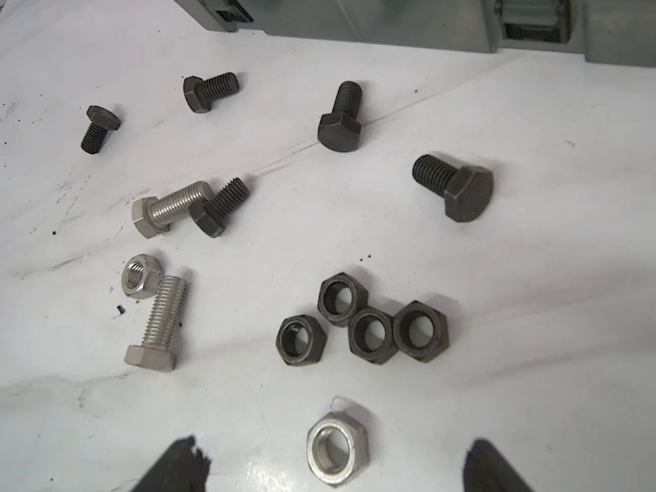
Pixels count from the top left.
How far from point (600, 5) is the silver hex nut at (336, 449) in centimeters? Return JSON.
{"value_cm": 19.0}
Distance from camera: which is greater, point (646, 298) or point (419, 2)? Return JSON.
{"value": "point (419, 2)"}
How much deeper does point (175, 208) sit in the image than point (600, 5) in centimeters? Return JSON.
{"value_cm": 12.1}
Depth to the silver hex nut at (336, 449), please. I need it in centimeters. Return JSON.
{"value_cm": 19.2}
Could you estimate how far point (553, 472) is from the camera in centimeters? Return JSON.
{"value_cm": 15.4}
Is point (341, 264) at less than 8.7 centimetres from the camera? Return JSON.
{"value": false}
